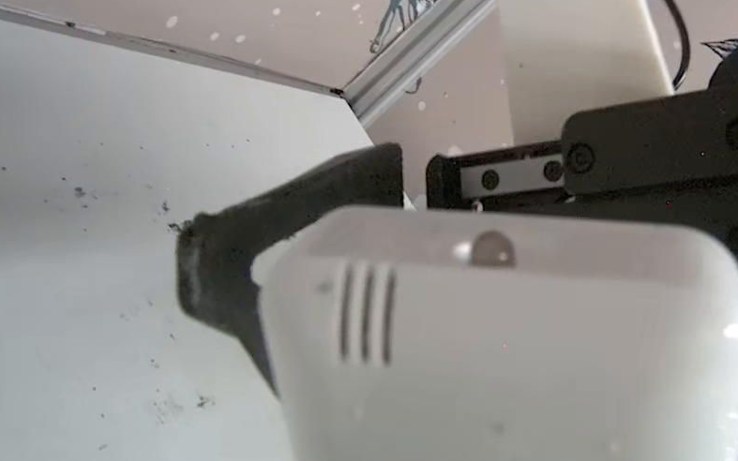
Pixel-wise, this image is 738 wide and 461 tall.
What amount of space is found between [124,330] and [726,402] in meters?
0.329

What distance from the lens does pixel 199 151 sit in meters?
0.484

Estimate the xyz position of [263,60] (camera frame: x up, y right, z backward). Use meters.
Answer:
(0.162, -0.098, -0.671)

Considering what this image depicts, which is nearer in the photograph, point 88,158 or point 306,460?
point 306,460

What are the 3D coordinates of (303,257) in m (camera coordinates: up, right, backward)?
(-0.003, -0.006, -0.073)

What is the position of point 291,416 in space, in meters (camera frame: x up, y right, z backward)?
(-0.020, -0.008, -0.078)

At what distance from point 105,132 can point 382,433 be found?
0.395 meters

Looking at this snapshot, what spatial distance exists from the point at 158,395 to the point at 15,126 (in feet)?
0.506

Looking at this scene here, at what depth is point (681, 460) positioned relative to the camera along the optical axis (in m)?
0.060

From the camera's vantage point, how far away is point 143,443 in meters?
0.320

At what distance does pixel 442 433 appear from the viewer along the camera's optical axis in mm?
69

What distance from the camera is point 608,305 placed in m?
0.059

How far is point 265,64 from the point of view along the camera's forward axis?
678 mm

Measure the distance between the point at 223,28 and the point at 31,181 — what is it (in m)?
0.280

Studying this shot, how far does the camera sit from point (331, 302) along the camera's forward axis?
70 millimetres

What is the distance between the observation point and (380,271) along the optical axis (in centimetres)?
6.8

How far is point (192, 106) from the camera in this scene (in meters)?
0.510

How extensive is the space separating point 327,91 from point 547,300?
29.11 inches
